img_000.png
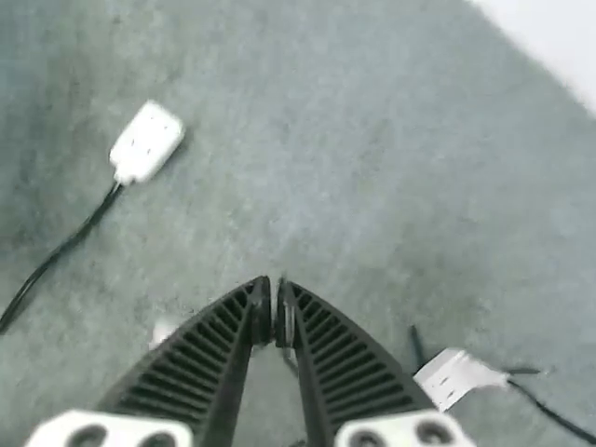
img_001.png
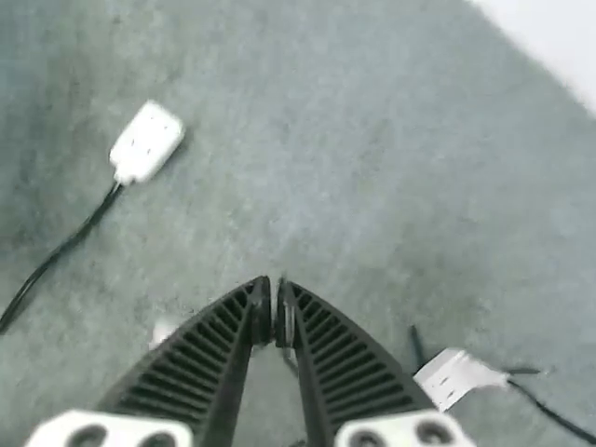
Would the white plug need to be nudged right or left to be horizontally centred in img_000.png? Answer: right
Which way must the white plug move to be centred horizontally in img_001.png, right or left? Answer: right
